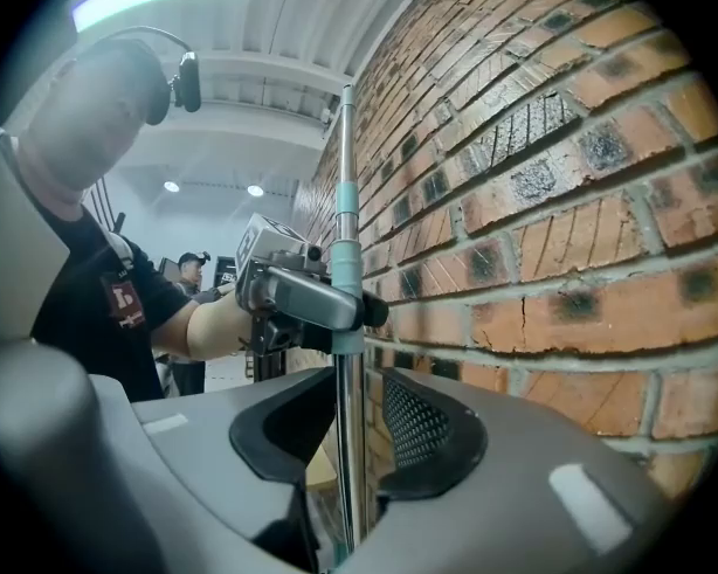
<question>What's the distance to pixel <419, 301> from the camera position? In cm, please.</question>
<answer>23.8 centimetres</answer>
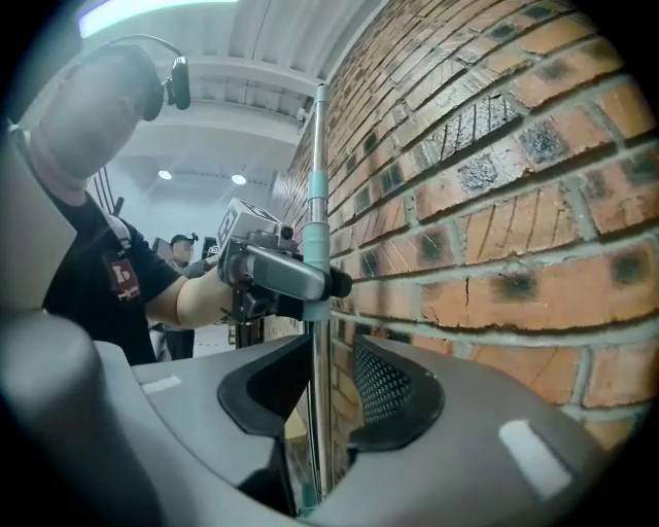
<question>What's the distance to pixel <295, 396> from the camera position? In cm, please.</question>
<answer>8.2 centimetres</answer>
